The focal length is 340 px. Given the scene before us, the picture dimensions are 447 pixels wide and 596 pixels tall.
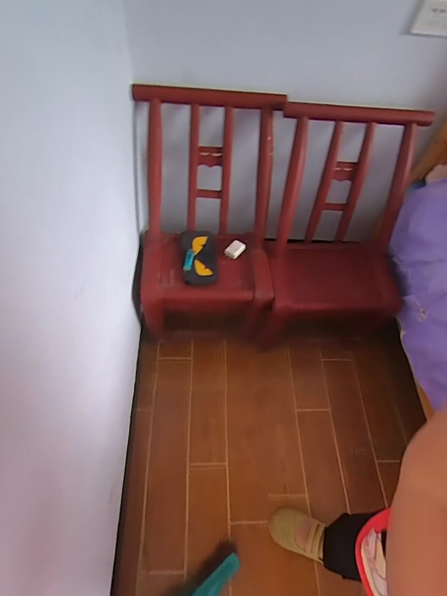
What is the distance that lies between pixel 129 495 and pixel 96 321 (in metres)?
0.524

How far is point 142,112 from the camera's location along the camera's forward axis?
90.4 cm

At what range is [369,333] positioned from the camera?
1149 millimetres

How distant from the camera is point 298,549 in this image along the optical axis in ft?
2.985

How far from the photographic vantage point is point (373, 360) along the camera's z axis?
1.234 metres

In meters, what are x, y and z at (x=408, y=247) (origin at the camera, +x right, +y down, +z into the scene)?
(0.572, -0.155, 1.036)

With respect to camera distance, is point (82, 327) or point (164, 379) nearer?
point (82, 327)

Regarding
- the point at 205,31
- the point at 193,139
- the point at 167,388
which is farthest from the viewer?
the point at 167,388

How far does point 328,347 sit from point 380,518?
0.718m

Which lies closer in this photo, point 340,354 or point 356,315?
point 356,315

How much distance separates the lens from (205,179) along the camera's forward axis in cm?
100.3

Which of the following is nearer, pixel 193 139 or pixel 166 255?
pixel 193 139

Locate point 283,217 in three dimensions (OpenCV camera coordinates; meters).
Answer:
(0.207, -0.277, 1.153)

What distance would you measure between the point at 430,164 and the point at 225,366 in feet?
3.083

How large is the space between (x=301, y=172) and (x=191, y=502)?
1.064 metres

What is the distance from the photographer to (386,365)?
4.028 feet

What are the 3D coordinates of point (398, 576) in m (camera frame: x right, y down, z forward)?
(0.127, 0.201, 0.243)

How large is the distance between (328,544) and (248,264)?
0.746 meters

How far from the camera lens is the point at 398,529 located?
0.811ft

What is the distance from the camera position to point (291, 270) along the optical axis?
1070 millimetres

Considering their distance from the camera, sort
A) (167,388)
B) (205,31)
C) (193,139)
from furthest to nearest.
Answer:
(167,388) → (193,139) → (205,31)

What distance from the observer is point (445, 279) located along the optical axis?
2.982ft

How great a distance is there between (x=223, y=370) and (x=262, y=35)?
927mm
